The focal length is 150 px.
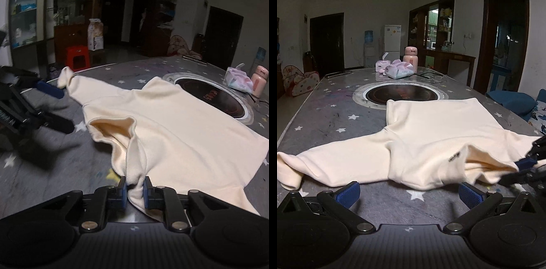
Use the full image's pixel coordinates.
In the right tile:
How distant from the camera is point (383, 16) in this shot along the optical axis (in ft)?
11.953

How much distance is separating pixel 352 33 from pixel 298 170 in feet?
16.174

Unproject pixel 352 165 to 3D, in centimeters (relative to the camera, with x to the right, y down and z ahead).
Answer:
(-8.3, 4.2, 20.1)

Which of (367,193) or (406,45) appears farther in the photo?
(406,45)

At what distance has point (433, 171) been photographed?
188 millimetres

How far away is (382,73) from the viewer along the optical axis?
762mm

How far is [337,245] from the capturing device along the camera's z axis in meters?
0.042

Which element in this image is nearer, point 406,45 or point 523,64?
point 523,64

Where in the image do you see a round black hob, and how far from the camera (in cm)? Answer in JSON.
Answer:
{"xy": [401, 96], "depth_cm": 48.4}

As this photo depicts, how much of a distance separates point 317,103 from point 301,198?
44.8cm

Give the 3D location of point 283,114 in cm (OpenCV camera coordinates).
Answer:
(-206.4, -37.5, 184.3)

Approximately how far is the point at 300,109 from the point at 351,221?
47.2 centimetres

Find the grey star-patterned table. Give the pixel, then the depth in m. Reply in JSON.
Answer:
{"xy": [326, 116], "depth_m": 0.345}

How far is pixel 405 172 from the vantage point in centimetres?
18.8

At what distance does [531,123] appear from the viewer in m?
1.102

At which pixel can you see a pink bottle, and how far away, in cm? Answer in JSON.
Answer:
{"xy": [411, 59], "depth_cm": 74.2}

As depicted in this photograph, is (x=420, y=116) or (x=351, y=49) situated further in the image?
(x=351, y=49)

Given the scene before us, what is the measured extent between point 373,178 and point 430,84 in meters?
0.518

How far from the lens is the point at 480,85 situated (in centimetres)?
238.5

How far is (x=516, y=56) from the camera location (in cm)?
274.9
